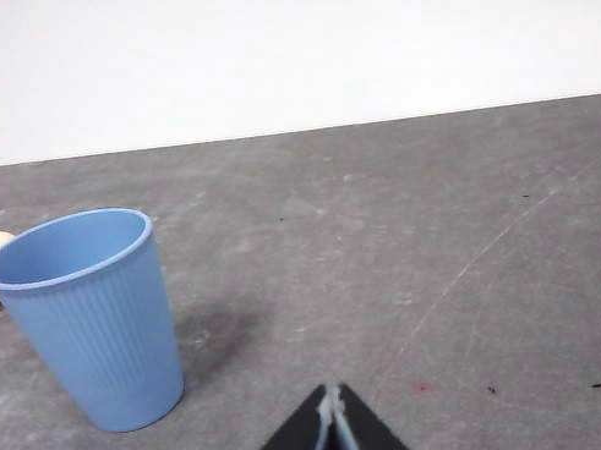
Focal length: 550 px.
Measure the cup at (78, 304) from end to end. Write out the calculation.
Physical size ≈ 12.2 cm
Edges: (60, 218), (105, 429)
Apparent size = sqrt((105 - 60)^2 + (429 - 218)^2) = 216 px
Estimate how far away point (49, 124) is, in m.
0.783
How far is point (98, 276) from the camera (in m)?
0.255
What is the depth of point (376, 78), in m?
0.708
